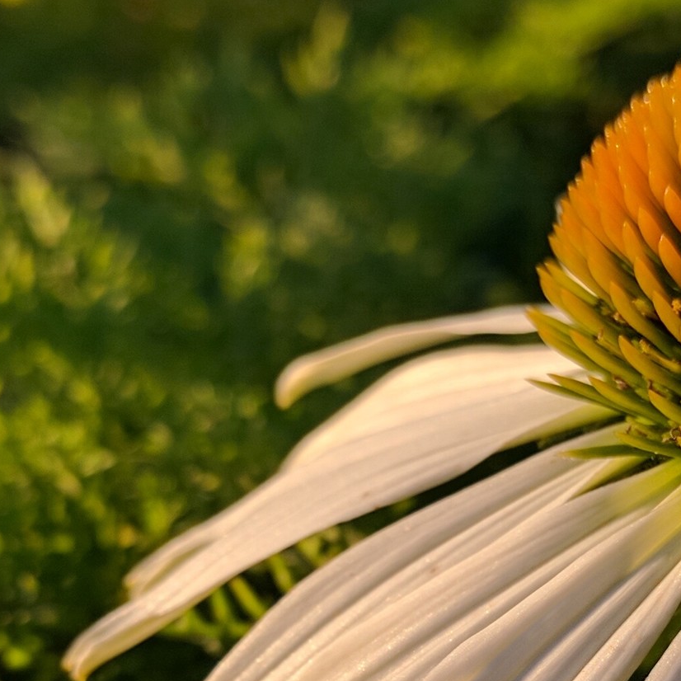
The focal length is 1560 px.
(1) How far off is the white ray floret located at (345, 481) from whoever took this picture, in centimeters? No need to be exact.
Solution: Depth: 9 centimeters.
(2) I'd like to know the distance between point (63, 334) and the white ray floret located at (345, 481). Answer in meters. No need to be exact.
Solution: Somewhere around 0.04 meters.
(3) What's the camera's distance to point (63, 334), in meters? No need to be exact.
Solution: I'd estimate 0.12 meters.
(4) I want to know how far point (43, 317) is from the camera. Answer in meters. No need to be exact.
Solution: I'd estimate 0.12 meters.
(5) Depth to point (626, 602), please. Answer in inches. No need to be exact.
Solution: 3 inches.
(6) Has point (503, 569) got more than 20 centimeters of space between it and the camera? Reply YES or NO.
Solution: NO
